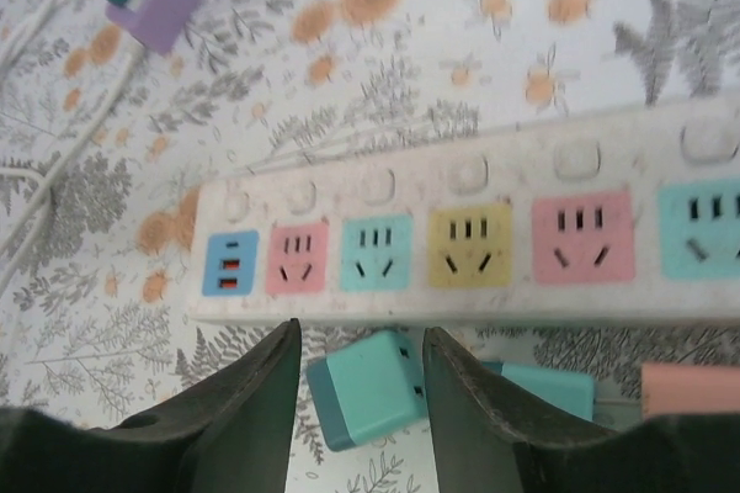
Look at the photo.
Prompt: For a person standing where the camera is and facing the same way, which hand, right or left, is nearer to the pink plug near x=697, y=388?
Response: right

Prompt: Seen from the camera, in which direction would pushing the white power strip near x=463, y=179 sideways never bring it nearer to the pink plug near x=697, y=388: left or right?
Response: left

